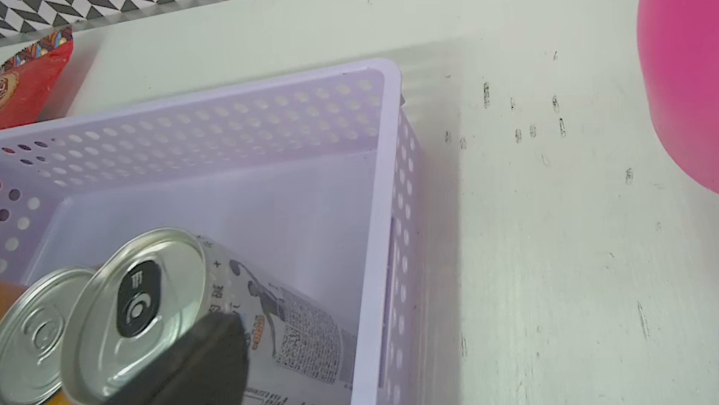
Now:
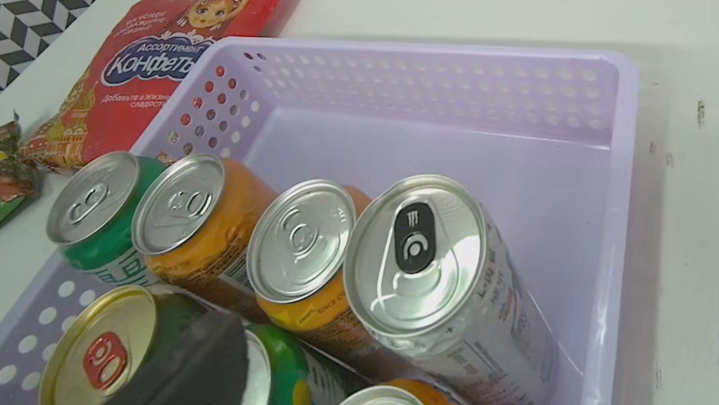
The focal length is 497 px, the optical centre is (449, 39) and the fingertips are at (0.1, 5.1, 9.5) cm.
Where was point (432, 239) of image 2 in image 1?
[156, 295]
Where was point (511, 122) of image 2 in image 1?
[315, 146]
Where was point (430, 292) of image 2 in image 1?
[150, 349]
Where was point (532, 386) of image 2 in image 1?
[335, 397]
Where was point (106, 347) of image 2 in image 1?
out of view
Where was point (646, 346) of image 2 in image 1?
[451, 320]
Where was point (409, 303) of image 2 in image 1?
[127, 368]
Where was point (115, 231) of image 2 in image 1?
out of view
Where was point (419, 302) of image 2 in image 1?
[138, 363]
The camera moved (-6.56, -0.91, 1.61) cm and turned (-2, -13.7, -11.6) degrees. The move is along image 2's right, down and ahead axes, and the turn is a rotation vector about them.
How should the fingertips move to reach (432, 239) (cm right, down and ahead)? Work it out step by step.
Match in image 1: (156, 295)
Lens distortion: small
With the camera's turn undone = (156, 295) rotated by (2, 13.7, 11.6) degrees = (264, 202)
Disparity in x = 264 − 432 = -168 px
Pixels from centre = 264 − 449 = -185 px
Depth = (focal length × move right − pixels from centre × move ahead) ÷ disparity = (497 × (-6.56) − (-185) × 1.61) ÷ (-168) = (-3260.32 − (-297.85)) ÷ (-168) = -2962.47 ÷ (-168) = 17.6 cm
Right of the camera ≈ -0.6 cm
Down from the camera ≈ 6.6 cm
Offset = (right, down, depth) − fingertips = (-0.6, 6.6, 17.6) − (0.1, 5.1, 9.5) = (-0.7, 1.5, 8.1) cm
Would closing now pinch that exact spot? no
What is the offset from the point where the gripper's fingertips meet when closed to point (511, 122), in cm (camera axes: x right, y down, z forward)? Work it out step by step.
Match in image 1: (315, 146)
Lens distortion: small
With the camera's turn undone = (315, 146) rotated by (2, 13.7, 11.6) degrees = (421, 108)
Disparity in x = 421 − 511 = -90 px
Pixels from centre = 421 − 449 = -28 px
Depth = (focal length × move right − pixels from centre × move ahead) ÷ disparity = (497 × (-6.56) − (-28) × 1.61) ÷ (-90) = (-3260.32 − (-45.08)) ÷ (-90) = -3215.24 ÷ (-90) = 35.7 cm
Right of the camera ≈ 4.4 cm
Down from the camera ≈ 5.6 cm
Offset = (right, down, depth) − fingertips = (4.4, 5.6, 35.7) − (0.1, 5.1, 9.5) = (4.3, 0.5, 26.2) cm
Would closing now pinch that exact spot? no
